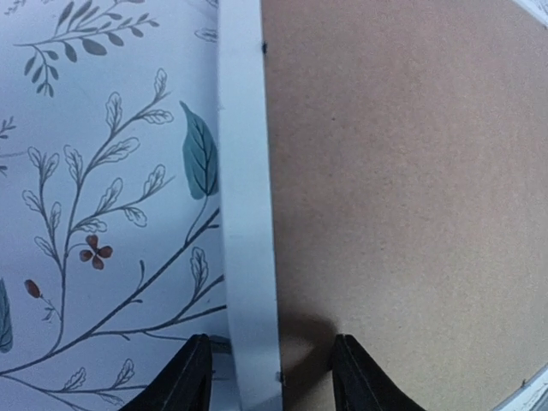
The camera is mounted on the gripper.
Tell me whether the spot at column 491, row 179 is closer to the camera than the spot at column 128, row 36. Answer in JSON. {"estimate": false}
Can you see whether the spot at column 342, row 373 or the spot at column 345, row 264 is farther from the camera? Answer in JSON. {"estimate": "spot at column 345, row 264"}
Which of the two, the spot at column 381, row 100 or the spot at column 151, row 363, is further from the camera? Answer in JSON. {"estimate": "spot at column 381, row 100"}
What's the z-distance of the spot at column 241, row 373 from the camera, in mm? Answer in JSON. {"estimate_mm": 86}
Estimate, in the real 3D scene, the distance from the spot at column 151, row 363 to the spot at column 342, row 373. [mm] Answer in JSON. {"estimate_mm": 68}
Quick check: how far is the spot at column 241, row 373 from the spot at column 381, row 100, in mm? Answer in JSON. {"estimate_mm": 119}
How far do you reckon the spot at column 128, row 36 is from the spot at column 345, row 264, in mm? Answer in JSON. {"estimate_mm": 122}
